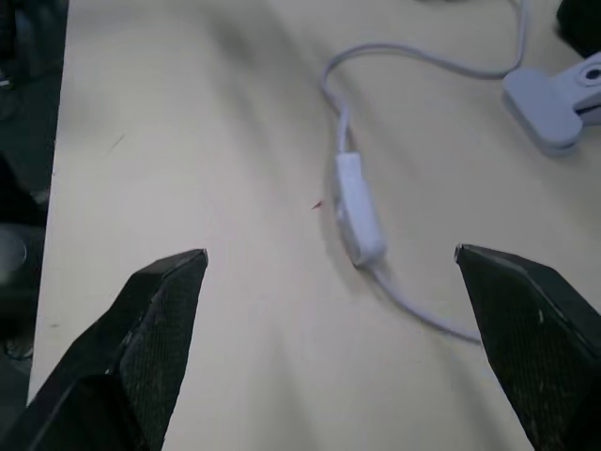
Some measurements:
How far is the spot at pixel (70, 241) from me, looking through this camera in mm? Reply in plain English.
Depth: 221 millimeters.
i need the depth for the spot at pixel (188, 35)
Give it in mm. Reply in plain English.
Approximately 326 millimeters.
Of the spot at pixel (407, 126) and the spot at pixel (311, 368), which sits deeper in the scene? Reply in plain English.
The spot at pixel (407, 126), I'd say.
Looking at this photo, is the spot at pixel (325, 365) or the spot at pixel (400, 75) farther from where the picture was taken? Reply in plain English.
That would be the spot at pixel (400, 75).
